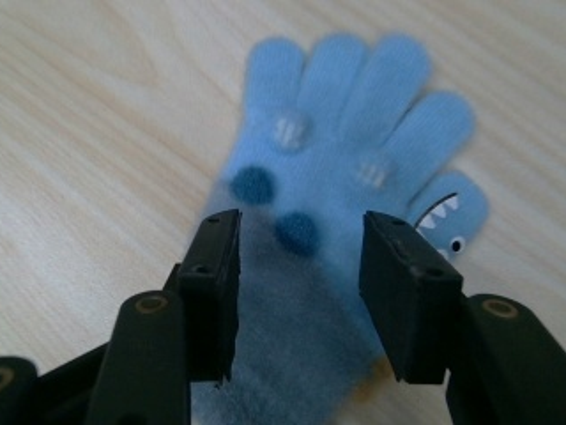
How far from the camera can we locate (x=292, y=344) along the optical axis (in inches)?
4.84

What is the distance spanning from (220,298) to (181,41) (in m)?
0.11

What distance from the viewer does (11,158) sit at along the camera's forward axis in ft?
0.43

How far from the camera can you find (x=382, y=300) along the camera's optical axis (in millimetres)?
86

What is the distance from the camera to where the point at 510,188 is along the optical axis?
0.13 m

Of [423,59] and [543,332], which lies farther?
[423,59]

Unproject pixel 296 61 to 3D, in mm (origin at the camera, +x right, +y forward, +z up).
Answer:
(5, 137, 54)

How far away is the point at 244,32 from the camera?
5.50 inches

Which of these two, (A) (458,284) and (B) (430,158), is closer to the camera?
(A) (458,284)

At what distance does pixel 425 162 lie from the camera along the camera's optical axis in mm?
133

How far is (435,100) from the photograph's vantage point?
0.446 ft

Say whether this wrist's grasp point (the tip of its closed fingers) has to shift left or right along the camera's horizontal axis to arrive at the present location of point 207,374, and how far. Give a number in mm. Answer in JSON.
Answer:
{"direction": "left", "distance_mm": 17}

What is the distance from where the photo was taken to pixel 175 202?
0.13m

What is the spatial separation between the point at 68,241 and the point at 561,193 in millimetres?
166

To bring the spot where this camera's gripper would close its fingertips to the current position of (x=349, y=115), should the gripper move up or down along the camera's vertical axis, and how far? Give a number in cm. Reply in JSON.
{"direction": "up", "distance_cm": 4.0}

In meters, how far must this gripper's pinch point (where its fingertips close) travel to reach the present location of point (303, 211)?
0.02

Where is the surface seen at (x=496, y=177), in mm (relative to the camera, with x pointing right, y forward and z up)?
(71, 131, 12)

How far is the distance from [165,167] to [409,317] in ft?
0.31

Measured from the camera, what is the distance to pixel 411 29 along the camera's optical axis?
0.460 feet

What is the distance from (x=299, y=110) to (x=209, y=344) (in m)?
0.09

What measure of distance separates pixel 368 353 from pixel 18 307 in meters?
0.12

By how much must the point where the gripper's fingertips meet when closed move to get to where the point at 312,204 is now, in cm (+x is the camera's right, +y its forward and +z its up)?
(0.7, 1.7, 0.9)

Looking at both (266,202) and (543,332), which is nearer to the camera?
(543,332)

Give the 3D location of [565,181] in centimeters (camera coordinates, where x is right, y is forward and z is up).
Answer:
(9.3, 13.1, 1.0)

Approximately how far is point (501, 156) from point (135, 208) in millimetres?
125
